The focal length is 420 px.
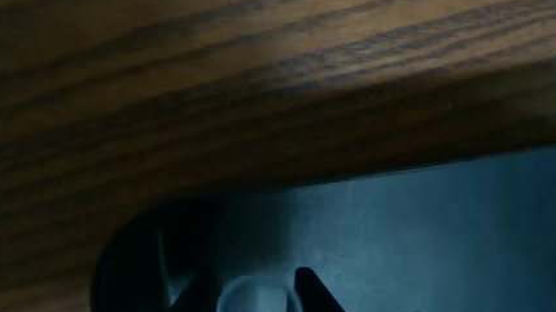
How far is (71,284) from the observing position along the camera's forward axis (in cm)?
13.1

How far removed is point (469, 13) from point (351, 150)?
62 mm

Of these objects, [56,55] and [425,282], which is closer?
[56,55]

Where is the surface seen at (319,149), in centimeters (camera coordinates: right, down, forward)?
(1.3, -0.2, 14.0)

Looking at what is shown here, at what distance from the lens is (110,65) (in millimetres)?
125

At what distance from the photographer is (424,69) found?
0.144 metres

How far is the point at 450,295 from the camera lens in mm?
155

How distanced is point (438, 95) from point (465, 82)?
0.036ft

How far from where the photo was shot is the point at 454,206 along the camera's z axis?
150 mm

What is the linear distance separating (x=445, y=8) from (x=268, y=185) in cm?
8.4

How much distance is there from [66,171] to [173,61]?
0.047 m

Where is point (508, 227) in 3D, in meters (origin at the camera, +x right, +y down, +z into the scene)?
(0.082, 0.025, 0.155)

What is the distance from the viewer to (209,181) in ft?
0.441

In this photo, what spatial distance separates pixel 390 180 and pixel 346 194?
0.052 feet

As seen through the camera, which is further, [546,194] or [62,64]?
[546,194]

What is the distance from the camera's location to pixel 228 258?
138 mm

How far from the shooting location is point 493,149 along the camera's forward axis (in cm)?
15.2

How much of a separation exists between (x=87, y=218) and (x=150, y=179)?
0.023 m

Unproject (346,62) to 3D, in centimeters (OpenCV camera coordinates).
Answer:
(2.2, -3.1, 13.8)

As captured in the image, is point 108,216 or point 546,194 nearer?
point 108,216

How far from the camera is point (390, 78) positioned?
0.142 metres
